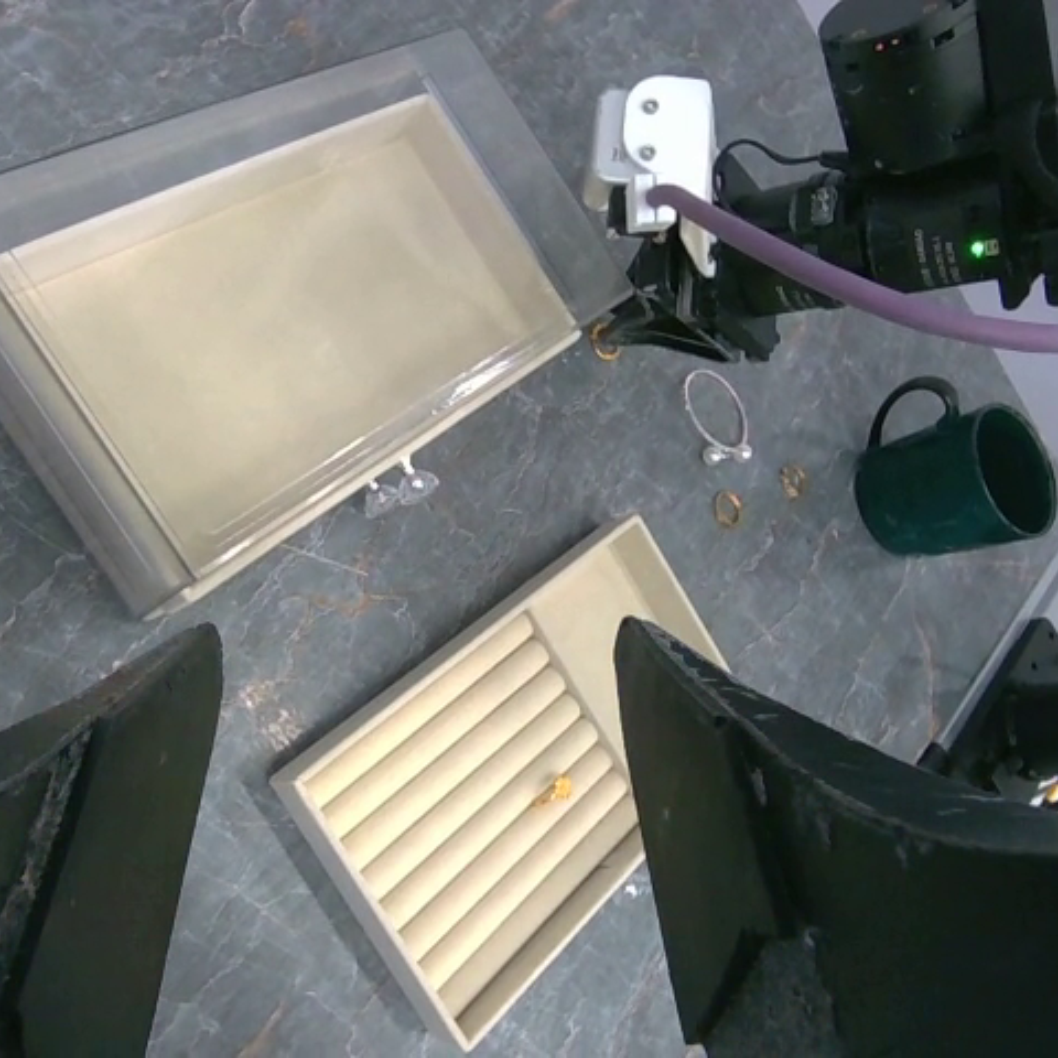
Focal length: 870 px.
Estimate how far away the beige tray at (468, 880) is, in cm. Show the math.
Actual size: about 13.6 cm
Opposite edges: (443, 651), (619, 885)
Size in pixels = sqrt((619 - 443)^2 + (885 - 651)^2) = 293 px
Distance from the camera = focal length * actual size / size in pixels = 870 * 13.6 / 293 = 40.4 cm
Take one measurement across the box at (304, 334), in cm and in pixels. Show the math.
Actual size: about 14.6 cm
Opposite edges: (161, 122), (392, 464)
Size in pixels = sqrt((392 - 161)^2 + (464 - 122)^2) = 413 px
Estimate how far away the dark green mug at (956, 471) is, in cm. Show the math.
Actual size: about 10.4 cm
Opposite edges: (956, 389), (956, 552)
Size in pixels = 552 - 389 = 163 px
Distance from the camera = focal length * actual size / size in pixels = 870 * 10.4 / 163 = 55.5 cm
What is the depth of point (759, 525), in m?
0.537
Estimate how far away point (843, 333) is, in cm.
62.7
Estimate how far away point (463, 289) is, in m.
0.412
